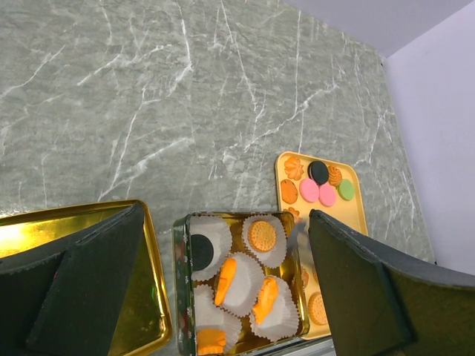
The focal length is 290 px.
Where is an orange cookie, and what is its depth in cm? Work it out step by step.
Location: (289, 192)
Edges: (289, 180), (289, 203)
Span in the image = 203 − 180 = 23 px
True span ≈ 4.1 cm
Distance from the camera = focal length × true span / span in the image = 290 × 4.1 / 23 = 51.7 cm
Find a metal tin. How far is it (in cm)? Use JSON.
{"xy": [249, 344], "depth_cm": 36.1}
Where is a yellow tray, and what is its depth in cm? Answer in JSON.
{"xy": [349, 211], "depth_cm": 58.3}
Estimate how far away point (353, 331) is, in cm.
9.3
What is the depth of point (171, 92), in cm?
44.4
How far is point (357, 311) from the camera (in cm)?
9.0
